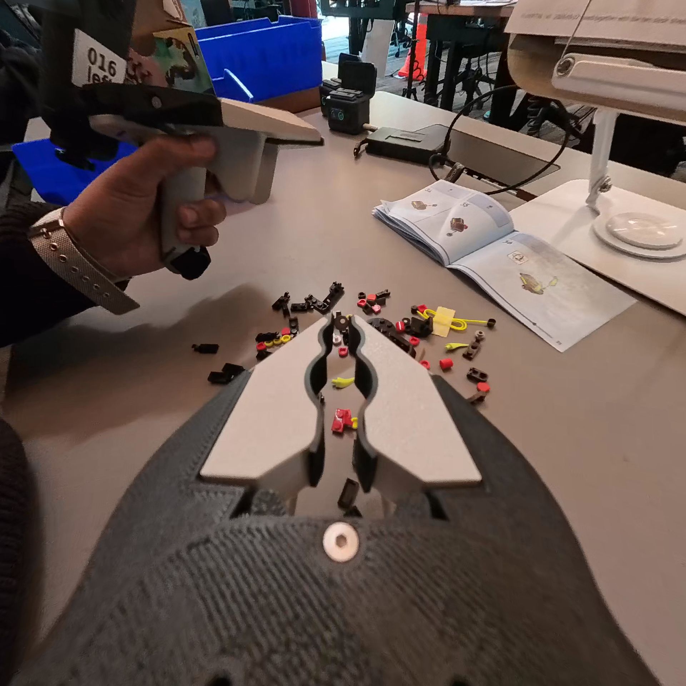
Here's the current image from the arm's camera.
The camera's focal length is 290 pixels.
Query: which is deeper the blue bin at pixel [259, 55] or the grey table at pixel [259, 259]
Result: blue bin
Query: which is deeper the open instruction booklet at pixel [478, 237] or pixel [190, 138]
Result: open instruction booklet at pixel [478, 237]
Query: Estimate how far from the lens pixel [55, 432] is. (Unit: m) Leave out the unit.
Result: 0.221
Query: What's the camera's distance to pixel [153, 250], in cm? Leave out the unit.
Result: 23.9
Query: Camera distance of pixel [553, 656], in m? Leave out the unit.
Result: 0.039
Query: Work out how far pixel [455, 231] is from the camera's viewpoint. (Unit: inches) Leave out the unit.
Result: 12.3
